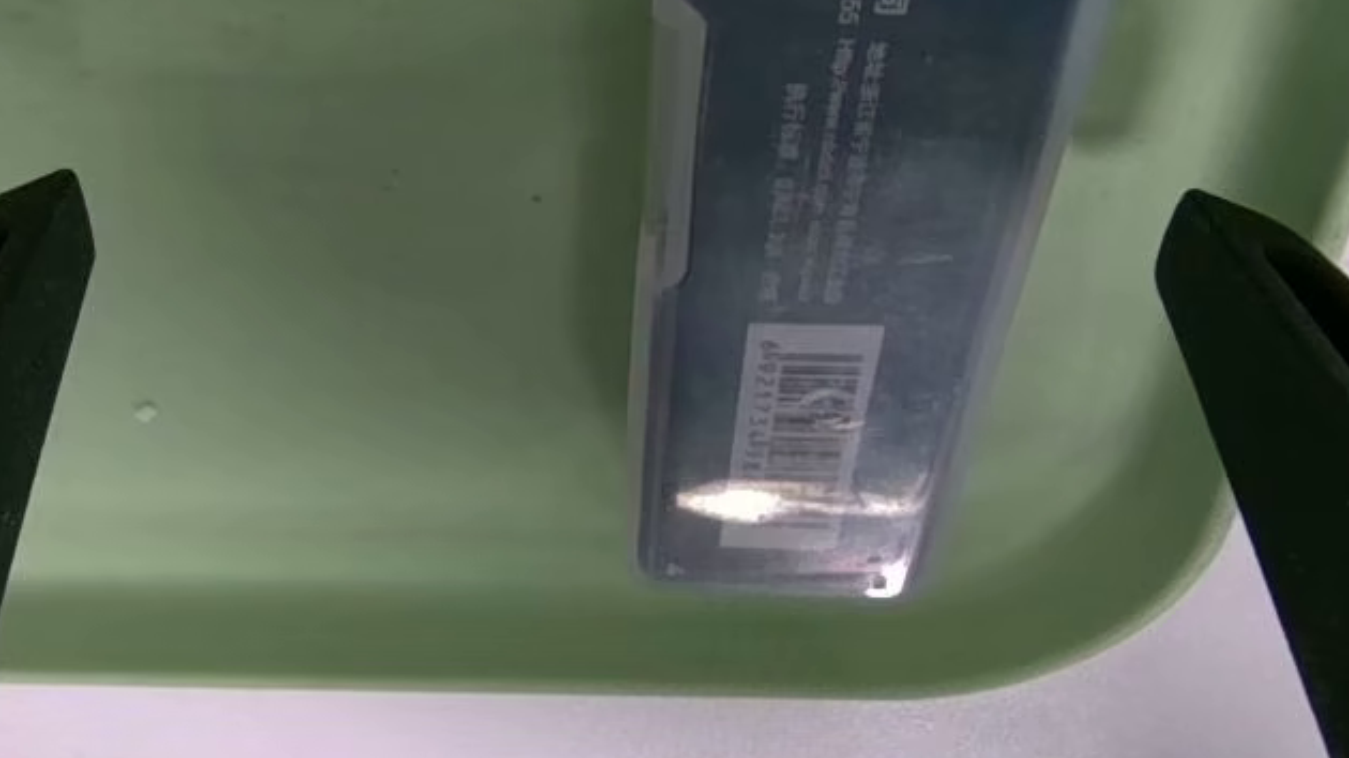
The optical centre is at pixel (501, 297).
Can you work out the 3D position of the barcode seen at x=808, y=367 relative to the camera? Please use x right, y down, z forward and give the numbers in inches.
(1.2, 0.3, 5.4)
